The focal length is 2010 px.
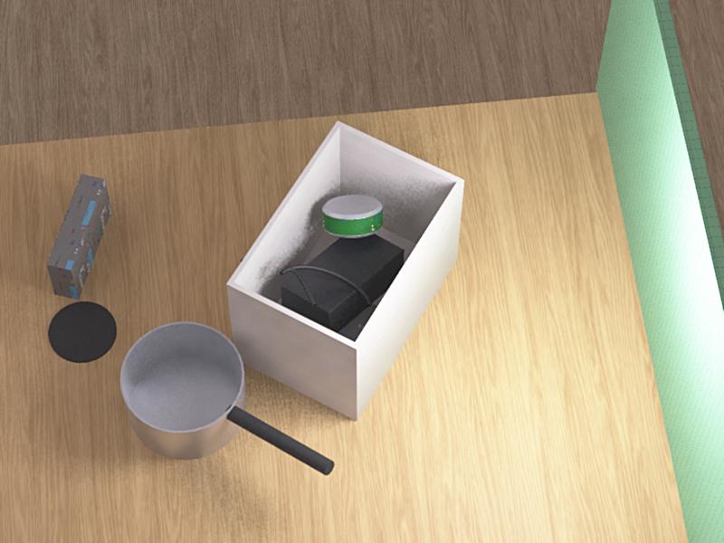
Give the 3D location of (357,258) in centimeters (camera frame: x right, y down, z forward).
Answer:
(-0.7, -1.8, 280.8)

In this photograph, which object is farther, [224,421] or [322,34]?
[322,34]

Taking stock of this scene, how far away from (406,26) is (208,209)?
129.1 cm

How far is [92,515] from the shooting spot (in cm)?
275.1

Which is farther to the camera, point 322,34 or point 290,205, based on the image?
point 322,34

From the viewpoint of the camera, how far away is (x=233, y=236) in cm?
297.0

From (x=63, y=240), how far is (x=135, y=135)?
266mm

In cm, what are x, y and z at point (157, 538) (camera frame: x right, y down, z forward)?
(-27.8, 36.4, 273.5)

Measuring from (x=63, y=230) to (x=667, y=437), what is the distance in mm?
903

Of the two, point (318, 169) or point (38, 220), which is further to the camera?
point (38, 220)

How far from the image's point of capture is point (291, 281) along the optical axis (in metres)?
2.774

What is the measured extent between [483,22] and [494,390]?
4.920ft

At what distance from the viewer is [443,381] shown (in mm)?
2854

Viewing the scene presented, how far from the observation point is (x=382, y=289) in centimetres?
282.2

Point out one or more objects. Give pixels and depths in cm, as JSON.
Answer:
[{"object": "coaster", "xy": [82, 332], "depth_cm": 288.6}]

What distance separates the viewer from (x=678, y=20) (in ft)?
13.721

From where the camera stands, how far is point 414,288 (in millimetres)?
2781

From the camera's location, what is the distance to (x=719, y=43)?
13.625 feet
